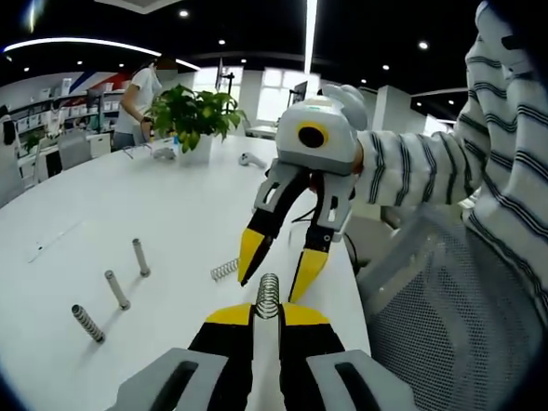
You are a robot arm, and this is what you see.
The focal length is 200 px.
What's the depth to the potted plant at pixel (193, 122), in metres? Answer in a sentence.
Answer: Along the camera's viewing axis, the potted plant at pixel (193, 122) is 0.631 m out.
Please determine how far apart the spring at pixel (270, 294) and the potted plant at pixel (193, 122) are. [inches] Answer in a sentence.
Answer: The potted plant at pixel (193, 122) lies at a distance from the spring at pixel (270, 294) of about 27.1 in.
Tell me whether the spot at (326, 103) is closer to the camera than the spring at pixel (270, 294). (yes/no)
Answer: No.
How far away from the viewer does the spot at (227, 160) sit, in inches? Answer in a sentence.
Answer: The depth of the spot at (227, 160) is 34.6 in.
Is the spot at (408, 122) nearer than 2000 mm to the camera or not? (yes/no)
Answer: No.
